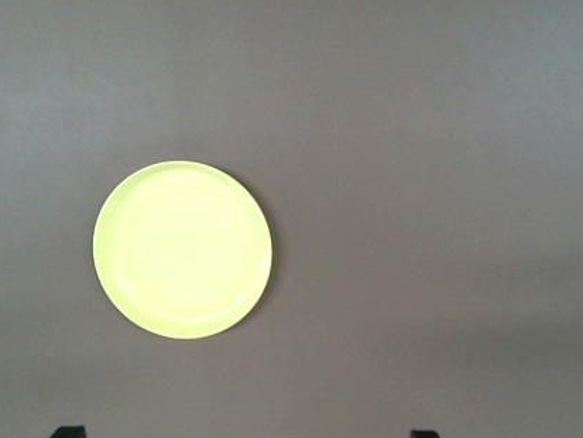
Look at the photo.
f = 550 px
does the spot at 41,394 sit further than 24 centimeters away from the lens yes
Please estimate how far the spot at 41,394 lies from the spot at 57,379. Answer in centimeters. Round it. approx. 3 centimeters
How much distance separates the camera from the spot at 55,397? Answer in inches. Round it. approx. 23 inches
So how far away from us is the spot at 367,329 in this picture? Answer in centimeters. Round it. approx. 57 centimeters
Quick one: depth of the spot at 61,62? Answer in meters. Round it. approx. 0.56 meters
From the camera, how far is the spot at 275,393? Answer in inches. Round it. approx. 23 inches
